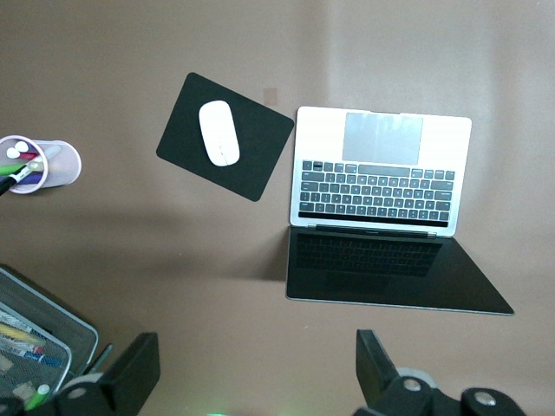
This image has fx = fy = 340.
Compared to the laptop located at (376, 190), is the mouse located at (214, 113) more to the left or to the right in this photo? left
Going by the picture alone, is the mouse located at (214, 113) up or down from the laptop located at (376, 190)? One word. up
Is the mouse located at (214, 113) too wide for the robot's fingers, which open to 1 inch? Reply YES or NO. YES
